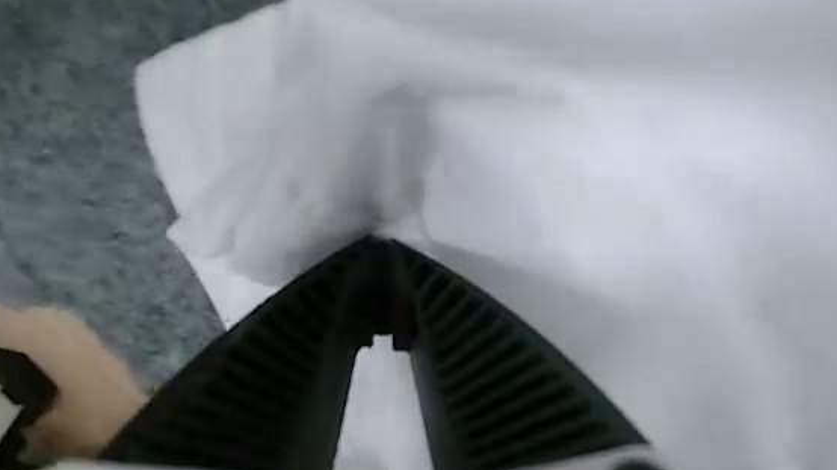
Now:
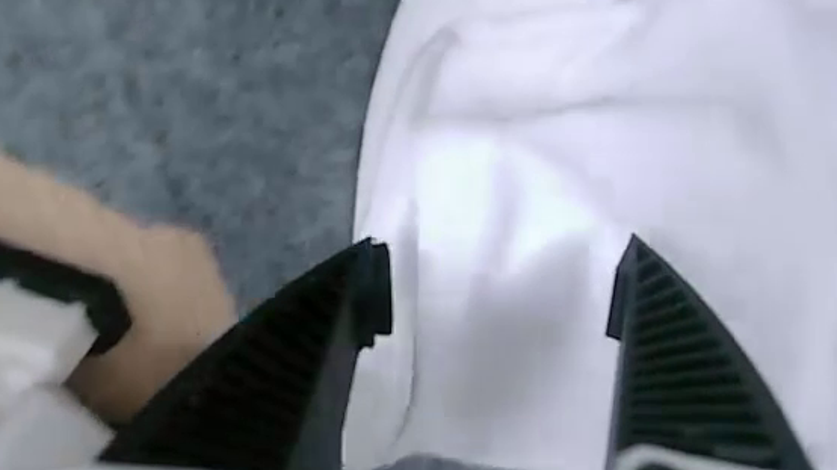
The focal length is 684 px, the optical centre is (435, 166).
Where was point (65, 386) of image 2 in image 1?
[30, 455]
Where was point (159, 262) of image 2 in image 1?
[50, 336]
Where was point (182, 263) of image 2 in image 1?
[69, 335]
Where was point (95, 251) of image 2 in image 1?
out of view
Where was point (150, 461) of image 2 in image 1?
on the gripper
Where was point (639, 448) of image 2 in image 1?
on the gripper
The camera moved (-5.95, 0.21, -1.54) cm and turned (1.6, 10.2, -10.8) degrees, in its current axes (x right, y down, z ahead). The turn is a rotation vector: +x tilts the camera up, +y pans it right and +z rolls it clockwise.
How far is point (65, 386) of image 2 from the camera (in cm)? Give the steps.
Same point in image 1: (30, 455)
Lens distortion: small
With the camera's turn undone = (30, 455) rotated by (-1.6, -10.2, 10.8) degrees = (-222, 415)
Parallax in x = -222 - 65 = -287 px
Pixels from centre = -222 - 435 = -657 px
Depth = (focal length * move right - pixels from centre * move ahead) / parallax = (684 * (-5.95) - (-657) * (-1.54)) / (-287) = (-4069.8 - 1011.78) / (-287) = -5081.58 / (-287) = 17.7 cm
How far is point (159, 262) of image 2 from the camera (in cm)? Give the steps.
Same point in image 1: (50, 336)
Lens distortion: small
With the camera's turn undone = (50, 336) rotated by (-1.6, -10.2, 10.8) degrees = (-165, 282)
Parallax in x = -165 - 159 = -324 px
Pixels from centre = -165 - 435 = -600 px
Depth = (focal length * move right - pixels from centre * move ahead) / parallax = (684 * (-5.95) - (-600) * (-1.54)) / (-324) = (-4069.8 - 924) / (-324) = -4993.8 / (-324) = 15.4 cm
